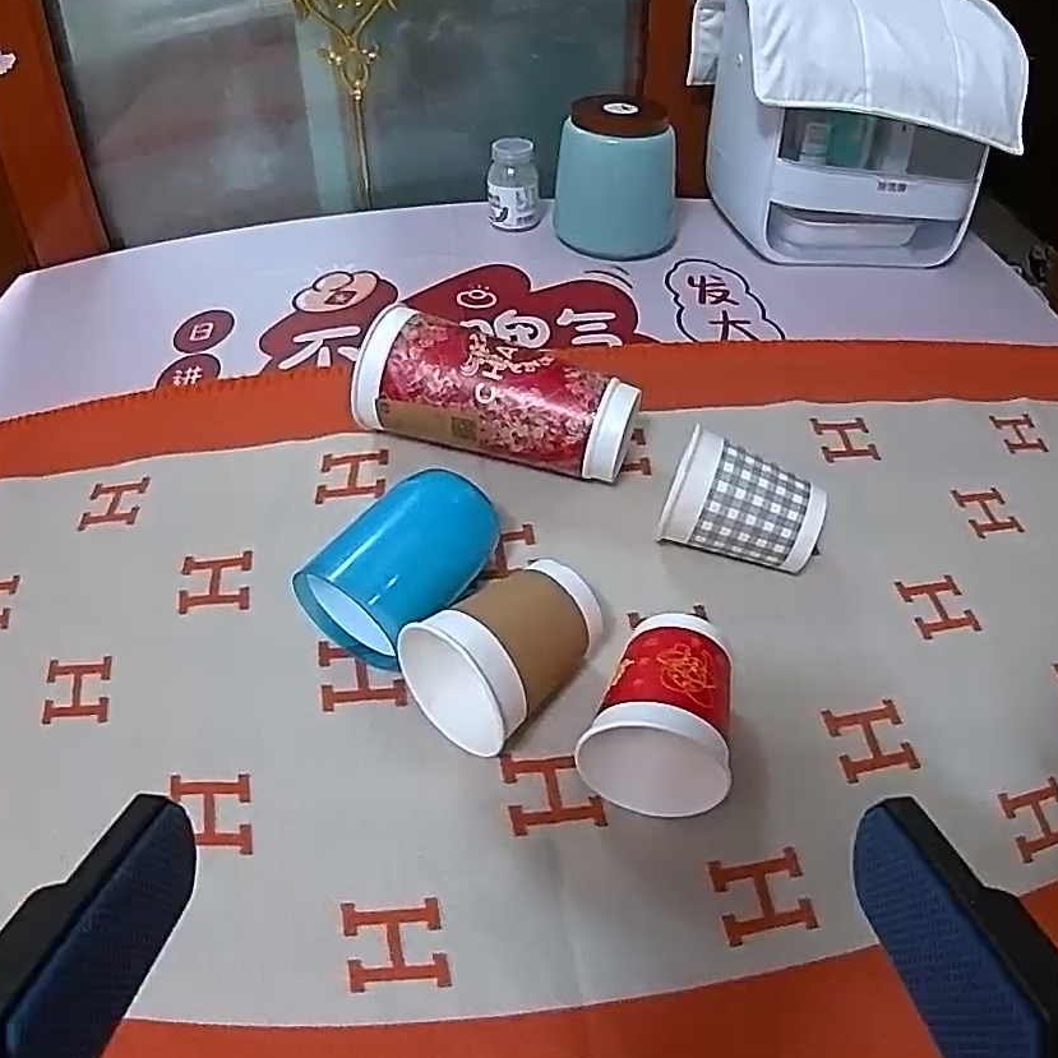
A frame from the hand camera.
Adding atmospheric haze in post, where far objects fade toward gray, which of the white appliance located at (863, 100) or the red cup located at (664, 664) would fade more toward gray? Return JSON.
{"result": "the white appliance"}
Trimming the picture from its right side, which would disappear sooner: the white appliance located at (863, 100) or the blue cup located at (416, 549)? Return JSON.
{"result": "the white appliance"}
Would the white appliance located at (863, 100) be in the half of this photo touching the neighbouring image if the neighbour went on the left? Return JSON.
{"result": "no"}
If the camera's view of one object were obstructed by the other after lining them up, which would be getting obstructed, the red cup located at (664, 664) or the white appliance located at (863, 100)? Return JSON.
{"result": "the white appliance"}
